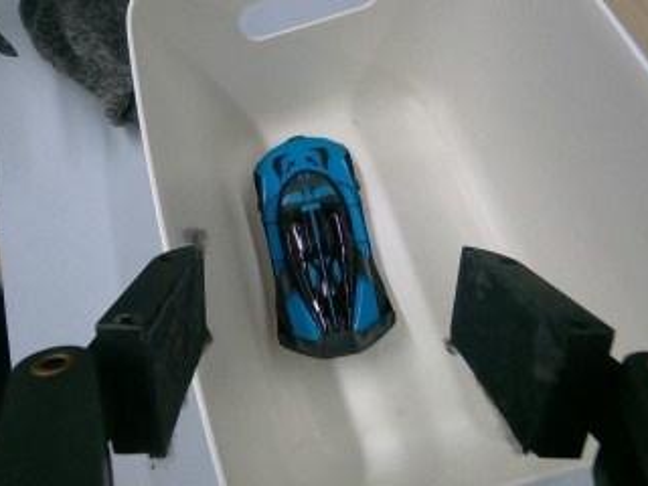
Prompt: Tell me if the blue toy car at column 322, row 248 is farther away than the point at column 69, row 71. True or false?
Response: False.

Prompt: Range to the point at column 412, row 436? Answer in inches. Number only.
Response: 10.5

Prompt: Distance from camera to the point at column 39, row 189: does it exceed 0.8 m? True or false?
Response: False.

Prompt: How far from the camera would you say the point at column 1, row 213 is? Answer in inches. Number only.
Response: 12.7

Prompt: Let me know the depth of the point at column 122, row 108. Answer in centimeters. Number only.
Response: 30.9

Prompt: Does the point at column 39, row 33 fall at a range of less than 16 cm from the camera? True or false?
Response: False.

